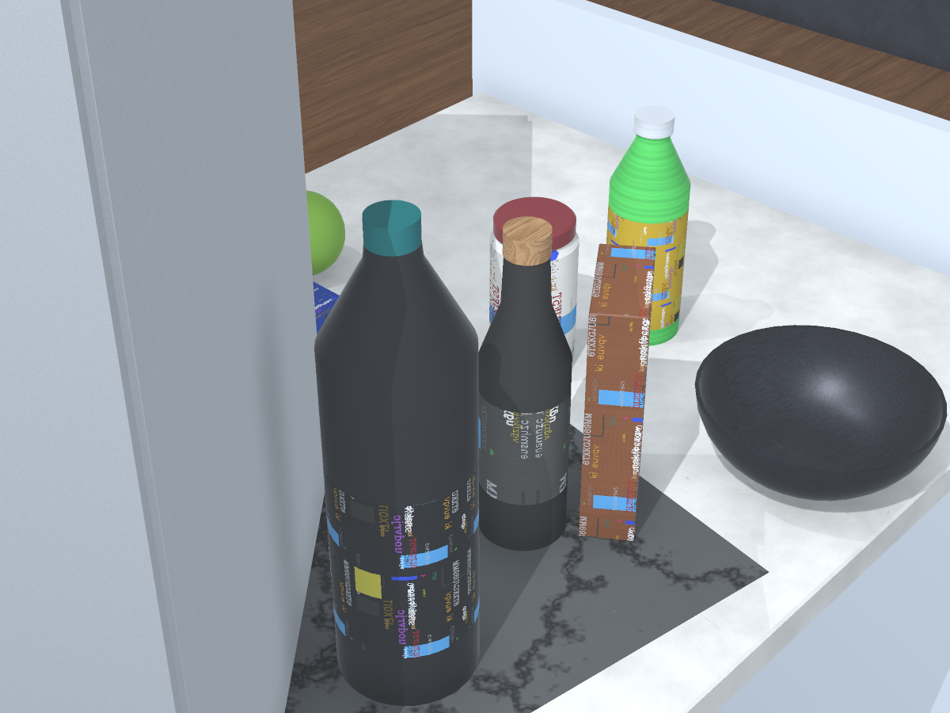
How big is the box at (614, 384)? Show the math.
Actual size ≈ 19.7 cm
Edge pixels: (603, 537), (625, 245)
Size in the image = sqrt((625 - 603)^2 + (537 - 245)^2) = 293 px
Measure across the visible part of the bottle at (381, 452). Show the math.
Actual size ≈ 8.5 cm
Edge pixels: (322, 452), (478, 452)
Size in the image = 478 - 322 = 156 px
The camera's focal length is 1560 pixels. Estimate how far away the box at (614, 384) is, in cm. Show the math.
Distance from the camera = focal length * actual size / size in the image = 1560 * 19.7 / 293 = 104.9 cm
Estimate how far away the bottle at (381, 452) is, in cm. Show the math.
Distance from the camera = focal length * actual size / size in the image = 1560 * 8.5 / 156 = 85.0 cm
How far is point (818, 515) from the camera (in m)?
1.072
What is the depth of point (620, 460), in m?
1.013
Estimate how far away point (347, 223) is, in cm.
140.7
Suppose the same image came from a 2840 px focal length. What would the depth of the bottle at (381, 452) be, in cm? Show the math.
Distance from the camera = focal length * actual size / size in the image = 2840 * 8.5 / 156 = 154.7 cm
